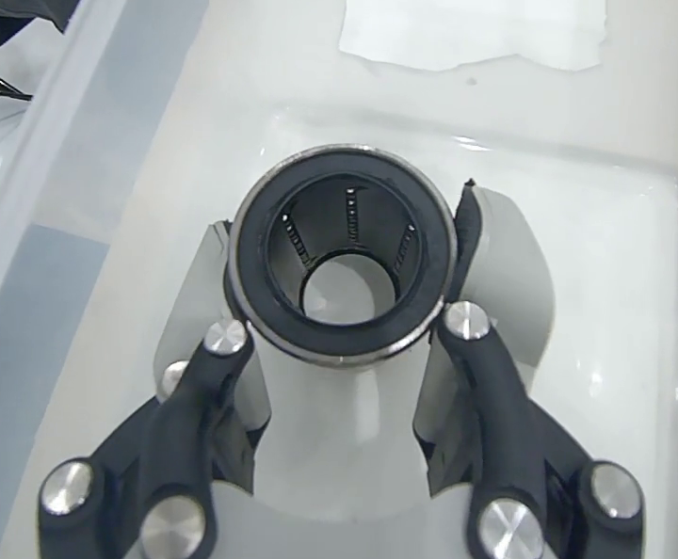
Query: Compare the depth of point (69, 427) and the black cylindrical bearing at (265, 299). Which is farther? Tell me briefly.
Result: Point (69, 427) is further away.
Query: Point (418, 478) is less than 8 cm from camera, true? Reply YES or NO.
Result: NO
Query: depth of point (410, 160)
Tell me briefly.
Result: I'd estimate 17.9 cm.
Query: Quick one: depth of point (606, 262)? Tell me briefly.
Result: I'd estimate 16.5 cm.
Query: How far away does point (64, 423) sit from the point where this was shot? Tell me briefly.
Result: Close to 16.5 cm.
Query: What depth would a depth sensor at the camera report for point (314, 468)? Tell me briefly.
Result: That's 16.1 cm.
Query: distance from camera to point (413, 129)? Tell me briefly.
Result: The camera is 18.0 cm from point (413, 129).
